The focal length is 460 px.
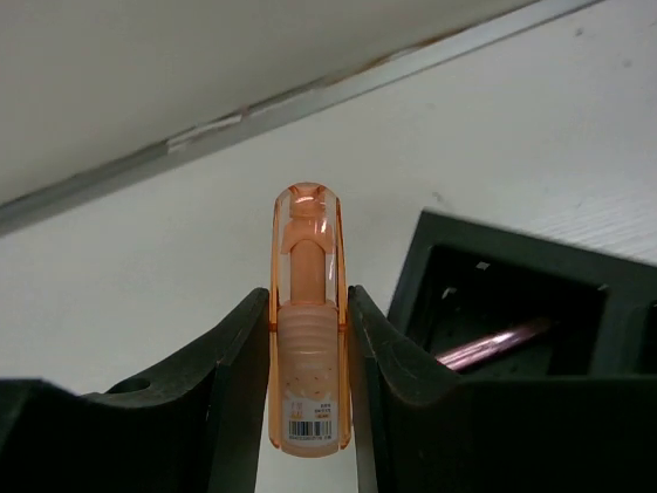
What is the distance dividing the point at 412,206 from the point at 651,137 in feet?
0.574

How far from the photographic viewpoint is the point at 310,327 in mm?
129

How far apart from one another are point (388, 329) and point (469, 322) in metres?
0.228

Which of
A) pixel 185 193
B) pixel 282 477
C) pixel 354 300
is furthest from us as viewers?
pixel 185 193

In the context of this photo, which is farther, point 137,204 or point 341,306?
point 137,204

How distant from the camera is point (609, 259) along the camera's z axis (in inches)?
7.61

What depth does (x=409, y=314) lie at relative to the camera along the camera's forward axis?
21.2 centimetres

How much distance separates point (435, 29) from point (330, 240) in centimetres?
34.6

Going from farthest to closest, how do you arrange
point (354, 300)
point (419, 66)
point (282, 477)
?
point (419, 66) → point (282, 477) → point (354, 300)

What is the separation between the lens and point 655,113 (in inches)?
13.00

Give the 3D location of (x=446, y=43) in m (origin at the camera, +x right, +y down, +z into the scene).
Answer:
(0.104, -0.178, 0.401)

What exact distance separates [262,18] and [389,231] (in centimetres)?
19.6

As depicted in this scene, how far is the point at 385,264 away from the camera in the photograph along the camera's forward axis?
0.354m

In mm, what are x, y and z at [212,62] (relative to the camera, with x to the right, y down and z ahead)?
(-99, -156, 389)

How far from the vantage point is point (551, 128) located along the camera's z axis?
0.348 metres

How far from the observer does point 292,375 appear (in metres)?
0.126

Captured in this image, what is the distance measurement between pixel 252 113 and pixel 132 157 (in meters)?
0.133

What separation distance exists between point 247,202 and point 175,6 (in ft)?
0.527

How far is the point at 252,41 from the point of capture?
0.380m

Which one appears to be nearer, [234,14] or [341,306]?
[341,306]

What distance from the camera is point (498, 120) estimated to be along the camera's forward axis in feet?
1.188

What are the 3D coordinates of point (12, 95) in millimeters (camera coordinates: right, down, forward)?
(-260, -124, 372)

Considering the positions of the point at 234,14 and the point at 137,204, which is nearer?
the point at 234,14
